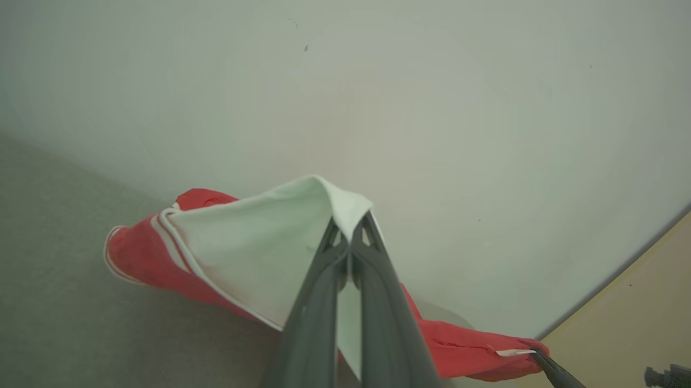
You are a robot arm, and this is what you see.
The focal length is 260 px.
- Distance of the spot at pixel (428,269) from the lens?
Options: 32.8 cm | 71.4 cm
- 71.4 cm
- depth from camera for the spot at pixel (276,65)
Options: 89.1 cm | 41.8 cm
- 41.8 cm
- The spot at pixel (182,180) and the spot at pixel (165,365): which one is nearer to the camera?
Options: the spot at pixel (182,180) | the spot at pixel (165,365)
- the spot at pixel (165,365)
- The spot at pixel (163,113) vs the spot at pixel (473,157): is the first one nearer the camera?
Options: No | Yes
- Yes
